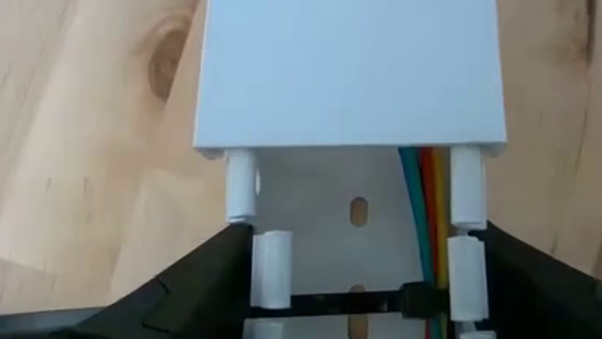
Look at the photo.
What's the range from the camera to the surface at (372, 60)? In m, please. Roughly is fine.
0.09 metres
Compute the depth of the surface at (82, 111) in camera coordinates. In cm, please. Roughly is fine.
14 centimetres
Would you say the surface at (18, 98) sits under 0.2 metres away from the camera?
yep
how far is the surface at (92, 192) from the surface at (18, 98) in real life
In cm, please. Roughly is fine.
4 centimetres
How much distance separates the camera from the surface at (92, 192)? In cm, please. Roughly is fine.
13 centimetres
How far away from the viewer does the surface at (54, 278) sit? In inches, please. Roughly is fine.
5 inches
